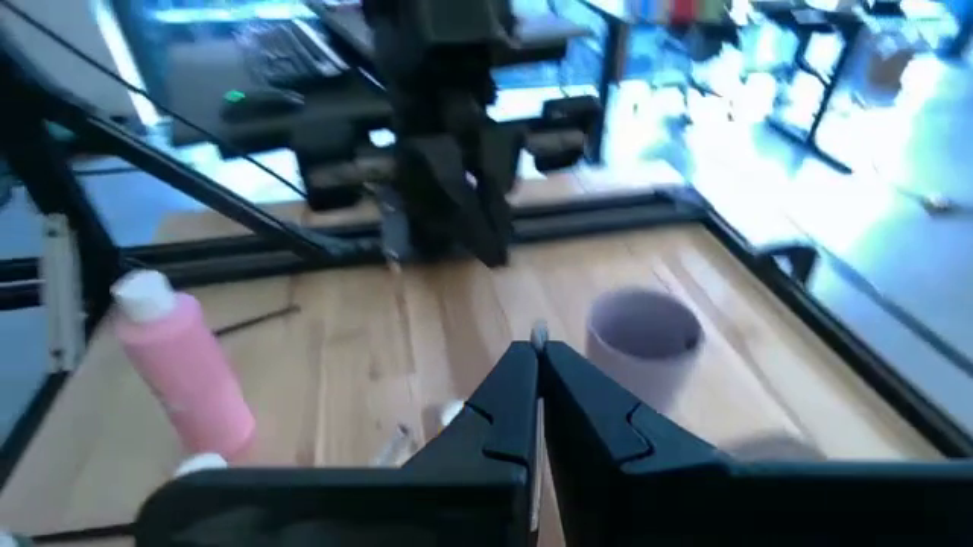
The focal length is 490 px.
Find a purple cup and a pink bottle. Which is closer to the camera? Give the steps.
Purple cup: at (643, 327), depth ≈ 37.0 cm
Pink bottle: at (171, 344), depth ≈ 31.2 cm
Comparison: 31.2 < 37.0
Closer: pink bottle
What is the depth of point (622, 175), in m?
0.763
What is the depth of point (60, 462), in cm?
38.5
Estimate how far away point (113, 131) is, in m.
0.449
